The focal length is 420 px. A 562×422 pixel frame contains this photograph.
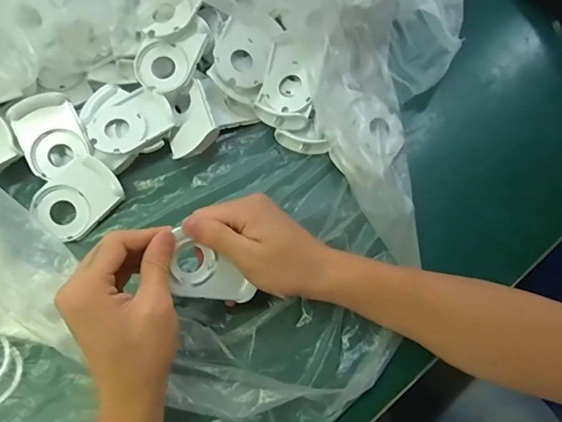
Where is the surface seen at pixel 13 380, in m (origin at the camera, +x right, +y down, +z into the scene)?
(-0.219, 0.139, 0.345)

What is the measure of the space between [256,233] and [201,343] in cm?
10.8

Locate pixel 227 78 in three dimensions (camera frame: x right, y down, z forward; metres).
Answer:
(-0.053, -0.130, 0.413)

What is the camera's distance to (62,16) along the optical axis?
41.3 cm

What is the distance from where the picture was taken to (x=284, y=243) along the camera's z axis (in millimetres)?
313

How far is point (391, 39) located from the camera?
48.0 cm

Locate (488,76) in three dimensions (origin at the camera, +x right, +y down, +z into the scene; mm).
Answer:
(227, -147, 460)

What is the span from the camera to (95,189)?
0.40 meters

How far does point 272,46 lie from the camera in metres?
0.43

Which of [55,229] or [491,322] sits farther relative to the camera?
[55,229]

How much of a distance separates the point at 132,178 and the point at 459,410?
465mm

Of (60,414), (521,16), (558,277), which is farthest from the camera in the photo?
(558,277)

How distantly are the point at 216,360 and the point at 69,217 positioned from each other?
0.20m

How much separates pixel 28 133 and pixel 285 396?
0.34m

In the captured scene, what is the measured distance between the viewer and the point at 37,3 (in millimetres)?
413

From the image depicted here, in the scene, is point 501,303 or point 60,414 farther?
point 60,414

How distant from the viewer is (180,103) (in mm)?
444

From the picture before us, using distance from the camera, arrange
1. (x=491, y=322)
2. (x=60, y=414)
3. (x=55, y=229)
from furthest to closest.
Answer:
(x=55, y=229), (x=60, y=414), (x=491, y=322)

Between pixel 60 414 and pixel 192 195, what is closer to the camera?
pixel 60 414

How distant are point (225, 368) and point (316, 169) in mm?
202

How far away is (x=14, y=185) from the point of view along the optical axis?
0.42 m

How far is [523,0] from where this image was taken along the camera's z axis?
497 mm

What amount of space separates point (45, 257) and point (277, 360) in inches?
8.33
